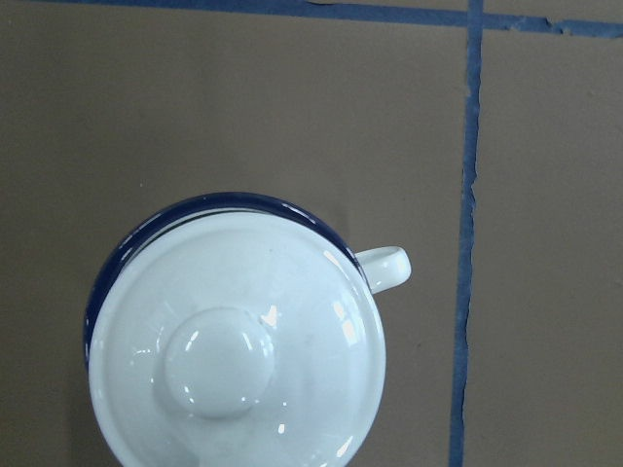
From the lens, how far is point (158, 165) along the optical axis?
26.5 centimetres

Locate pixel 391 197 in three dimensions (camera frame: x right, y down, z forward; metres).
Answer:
(0.049, -0.024, 0.279)

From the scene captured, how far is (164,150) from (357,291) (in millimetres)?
161

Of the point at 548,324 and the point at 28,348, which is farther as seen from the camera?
the point at 548,324

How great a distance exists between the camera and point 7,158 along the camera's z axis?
10.09 inches

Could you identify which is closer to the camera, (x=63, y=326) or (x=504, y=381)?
(x=63, y=326)

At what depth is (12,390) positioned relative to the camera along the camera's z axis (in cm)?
26.2

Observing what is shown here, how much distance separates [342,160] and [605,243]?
182 mm

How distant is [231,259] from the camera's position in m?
0.156

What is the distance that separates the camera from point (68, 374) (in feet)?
0.869

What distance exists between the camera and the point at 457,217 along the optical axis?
28.4 centimetres

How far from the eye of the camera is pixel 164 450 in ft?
0.501

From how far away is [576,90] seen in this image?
28.8 centimetres

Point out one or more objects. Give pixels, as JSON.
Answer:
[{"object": "lid", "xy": [235, 341]}]

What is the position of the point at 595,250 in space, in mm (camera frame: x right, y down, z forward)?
(184, 9, 294)

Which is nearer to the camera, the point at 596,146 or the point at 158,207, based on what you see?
the point at 158,207

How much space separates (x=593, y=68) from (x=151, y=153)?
0.281m

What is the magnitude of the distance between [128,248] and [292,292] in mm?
67
